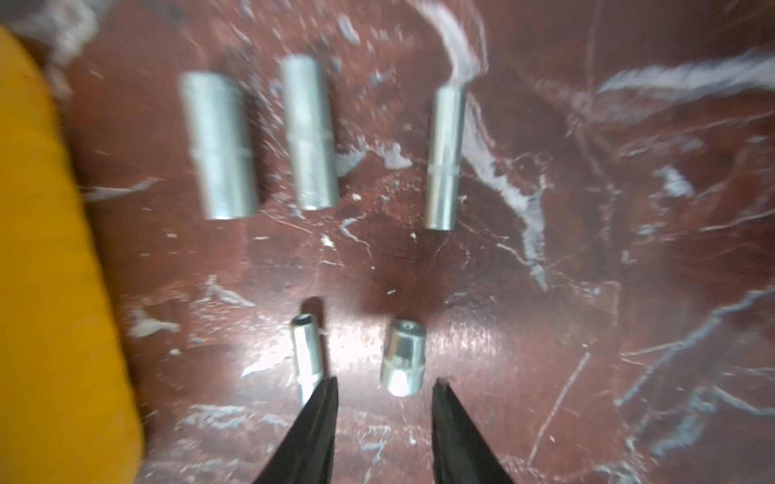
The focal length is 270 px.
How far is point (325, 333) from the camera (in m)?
0.13
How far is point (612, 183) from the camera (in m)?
0.11
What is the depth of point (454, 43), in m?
0.10
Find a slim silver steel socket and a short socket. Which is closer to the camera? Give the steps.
Slim silver steel socket: pixel (211, 96), depth: about 9.3 cm
Short socket: pixel (402, 372), depth: about 11.9 cm
Compare the depths: 9.3 < 11.9
Answer: slim silver steel socket
